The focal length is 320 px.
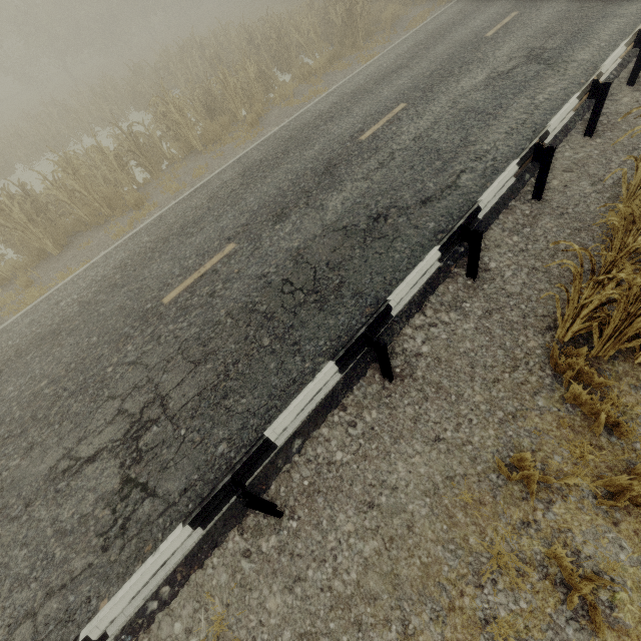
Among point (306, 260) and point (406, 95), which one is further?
point (406, 95)

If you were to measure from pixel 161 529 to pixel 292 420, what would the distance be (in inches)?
80.2

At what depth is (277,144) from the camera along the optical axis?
903 cm

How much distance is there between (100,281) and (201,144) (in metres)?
7.02

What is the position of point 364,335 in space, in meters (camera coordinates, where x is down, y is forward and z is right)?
(0.16, 3.54, 0.48)

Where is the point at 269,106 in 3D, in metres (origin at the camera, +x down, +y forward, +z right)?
(-7.93, 11.89, -1.88)

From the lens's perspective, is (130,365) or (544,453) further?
(130,365)

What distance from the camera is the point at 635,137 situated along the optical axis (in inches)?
219

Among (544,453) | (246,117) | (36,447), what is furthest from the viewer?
(246,117)

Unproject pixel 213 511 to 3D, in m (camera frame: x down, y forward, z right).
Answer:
(1.84, 3.09, -1.03)

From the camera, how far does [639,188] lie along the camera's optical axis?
4.30 metres

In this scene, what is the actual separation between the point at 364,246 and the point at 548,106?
16.7ft

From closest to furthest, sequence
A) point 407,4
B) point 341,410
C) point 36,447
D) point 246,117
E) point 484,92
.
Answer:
1. point 341,410
2. point 36,447
3. point 484,92
4. point 246,117
5. point 407,4

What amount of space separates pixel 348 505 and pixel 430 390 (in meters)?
1.61

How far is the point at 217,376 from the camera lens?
15.2 feet

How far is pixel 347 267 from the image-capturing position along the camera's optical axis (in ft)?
17.3

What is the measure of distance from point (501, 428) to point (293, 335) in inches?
111

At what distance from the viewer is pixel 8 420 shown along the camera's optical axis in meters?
5.21

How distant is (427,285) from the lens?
472 cm

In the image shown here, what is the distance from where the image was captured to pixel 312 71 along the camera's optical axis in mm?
12133

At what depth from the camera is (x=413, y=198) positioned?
5.88 metres

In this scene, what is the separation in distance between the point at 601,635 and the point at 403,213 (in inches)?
213

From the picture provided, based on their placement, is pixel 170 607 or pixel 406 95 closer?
pixel 170 607
